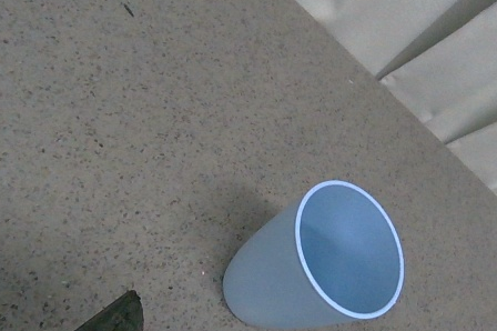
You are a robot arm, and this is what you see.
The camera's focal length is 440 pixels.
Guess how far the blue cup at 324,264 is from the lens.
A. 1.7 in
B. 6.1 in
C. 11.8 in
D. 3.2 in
C. 11.8 in
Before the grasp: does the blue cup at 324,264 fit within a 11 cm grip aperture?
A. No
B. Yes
B. Yes
